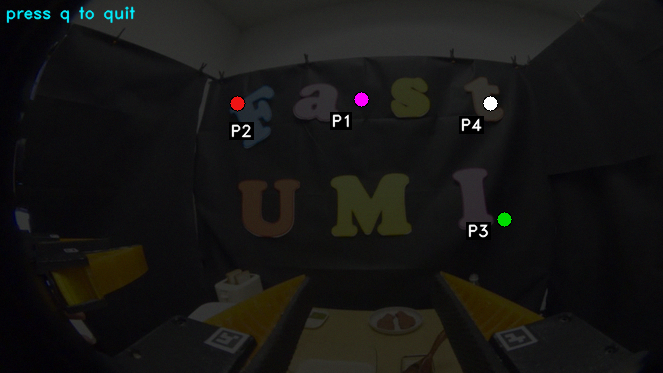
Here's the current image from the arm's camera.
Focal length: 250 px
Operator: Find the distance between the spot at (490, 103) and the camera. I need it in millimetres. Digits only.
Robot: 1018
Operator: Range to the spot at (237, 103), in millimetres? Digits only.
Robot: 1192
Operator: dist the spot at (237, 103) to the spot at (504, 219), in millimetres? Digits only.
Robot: 1511
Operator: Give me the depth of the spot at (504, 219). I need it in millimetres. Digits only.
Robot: 902
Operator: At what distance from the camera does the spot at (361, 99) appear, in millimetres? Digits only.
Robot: 1189
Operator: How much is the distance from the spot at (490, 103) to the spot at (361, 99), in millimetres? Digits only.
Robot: 704
